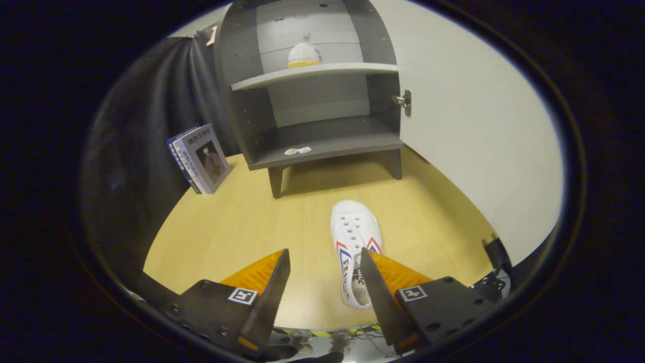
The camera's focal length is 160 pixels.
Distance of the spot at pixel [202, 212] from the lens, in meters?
Around 0.409 m.
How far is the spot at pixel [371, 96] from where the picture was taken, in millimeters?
The spot at pixel [371, 96] sits about 481 mm away.
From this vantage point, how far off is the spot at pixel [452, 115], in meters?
I'd say 0.158 m.
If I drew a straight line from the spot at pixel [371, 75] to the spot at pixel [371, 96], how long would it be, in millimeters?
Roughly 93 mm.
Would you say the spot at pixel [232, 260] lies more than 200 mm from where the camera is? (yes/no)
yes
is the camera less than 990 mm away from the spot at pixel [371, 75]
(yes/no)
yes
